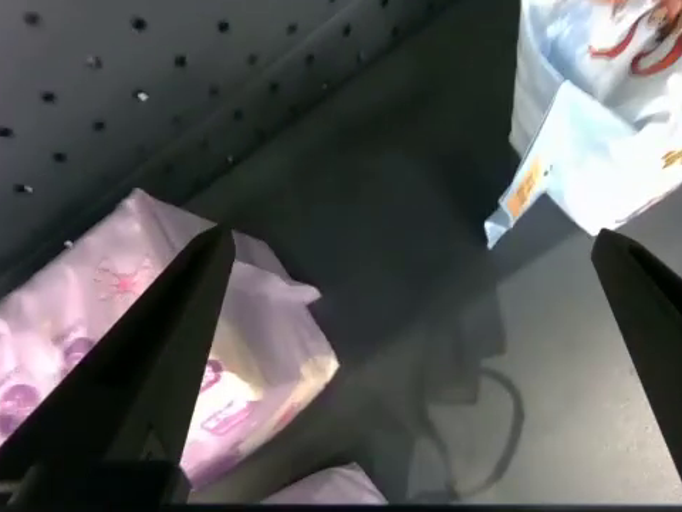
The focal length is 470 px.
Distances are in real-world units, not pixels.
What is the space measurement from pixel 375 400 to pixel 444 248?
0.089 metres

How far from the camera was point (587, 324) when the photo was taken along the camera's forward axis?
0.217 meters

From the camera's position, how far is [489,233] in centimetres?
23.5

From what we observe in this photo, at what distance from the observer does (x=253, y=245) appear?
0.250 metres

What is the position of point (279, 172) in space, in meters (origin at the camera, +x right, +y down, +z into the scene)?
(-0.037, -0.051, 0.287)

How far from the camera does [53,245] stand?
10.93 inches

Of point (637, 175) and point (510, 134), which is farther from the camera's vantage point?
point (510, 134)

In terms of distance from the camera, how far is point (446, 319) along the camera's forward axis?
240 millimetres

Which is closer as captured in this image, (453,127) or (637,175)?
(637,175)

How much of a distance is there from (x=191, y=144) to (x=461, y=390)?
197 mm

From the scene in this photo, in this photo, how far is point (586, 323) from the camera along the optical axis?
21.8cm

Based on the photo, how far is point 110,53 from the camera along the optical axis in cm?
20.3

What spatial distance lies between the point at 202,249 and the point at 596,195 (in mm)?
144

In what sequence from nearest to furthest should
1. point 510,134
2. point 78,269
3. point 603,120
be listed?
point 603,120 → point 78,269 → point 510,134

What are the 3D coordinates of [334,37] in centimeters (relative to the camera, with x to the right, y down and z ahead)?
(-0.3, -11.8, 25.2)

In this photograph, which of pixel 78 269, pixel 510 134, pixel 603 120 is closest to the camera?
pixel 603 120

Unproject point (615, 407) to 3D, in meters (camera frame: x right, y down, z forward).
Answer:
(0.130, 0.072, 0.207)

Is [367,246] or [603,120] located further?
[367,246]

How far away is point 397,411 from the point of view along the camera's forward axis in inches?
9.42

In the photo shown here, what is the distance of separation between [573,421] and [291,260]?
0.171 metres

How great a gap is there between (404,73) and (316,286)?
136 mm

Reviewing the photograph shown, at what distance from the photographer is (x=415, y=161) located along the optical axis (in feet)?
0.861

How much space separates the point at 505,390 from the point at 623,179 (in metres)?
0.118
